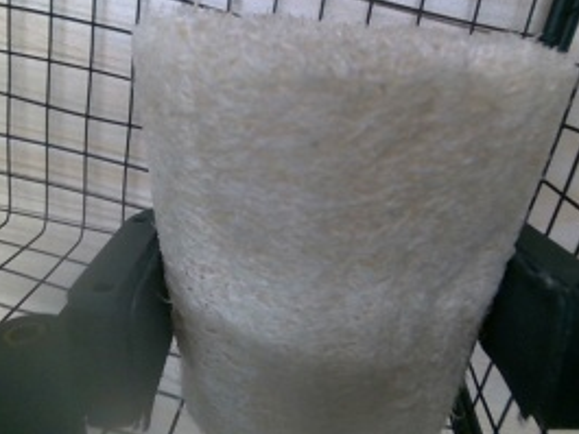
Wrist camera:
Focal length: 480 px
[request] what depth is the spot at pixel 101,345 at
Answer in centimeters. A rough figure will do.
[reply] Its depth is about 7 centimeters.
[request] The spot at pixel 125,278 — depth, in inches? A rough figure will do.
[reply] 3 inches.
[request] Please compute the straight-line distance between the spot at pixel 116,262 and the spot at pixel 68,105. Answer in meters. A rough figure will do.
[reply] Around 0.09 meters.
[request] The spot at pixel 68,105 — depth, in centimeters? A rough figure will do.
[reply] About 14 centimeters from the camera.
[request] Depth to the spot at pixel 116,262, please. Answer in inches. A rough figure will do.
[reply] It's roughly 3 inches from the lens.
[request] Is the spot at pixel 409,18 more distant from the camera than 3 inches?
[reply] Yep.
